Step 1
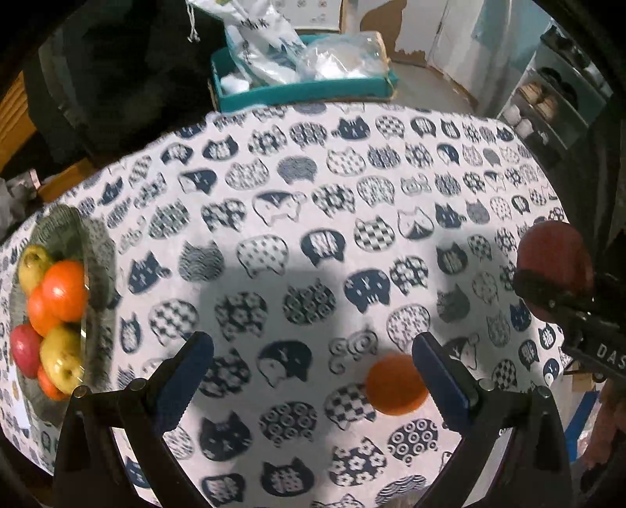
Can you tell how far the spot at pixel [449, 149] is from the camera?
about 0.258 meters
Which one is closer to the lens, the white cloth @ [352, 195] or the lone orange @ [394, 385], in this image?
the lone orange
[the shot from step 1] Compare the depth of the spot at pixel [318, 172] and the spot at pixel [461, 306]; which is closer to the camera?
the spot at pixel [461, 306]
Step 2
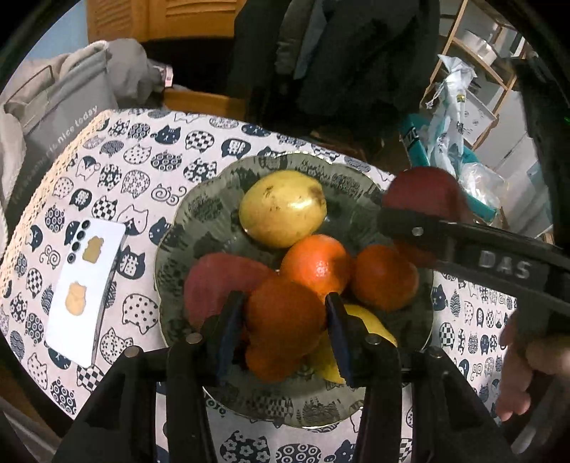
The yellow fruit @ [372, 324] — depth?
about 0.146 meters
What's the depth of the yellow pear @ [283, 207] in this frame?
about 0.172 meters
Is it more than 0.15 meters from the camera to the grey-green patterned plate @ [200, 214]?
yes
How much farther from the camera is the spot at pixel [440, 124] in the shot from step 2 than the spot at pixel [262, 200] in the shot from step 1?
0.153 meters
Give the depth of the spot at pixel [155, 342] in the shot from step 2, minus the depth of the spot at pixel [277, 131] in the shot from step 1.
-0.074 meters
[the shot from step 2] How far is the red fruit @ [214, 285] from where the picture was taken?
about 0.133 meters
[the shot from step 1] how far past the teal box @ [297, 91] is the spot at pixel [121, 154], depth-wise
about 0.159 meters
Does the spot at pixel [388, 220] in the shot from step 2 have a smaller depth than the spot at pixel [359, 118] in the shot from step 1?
yes
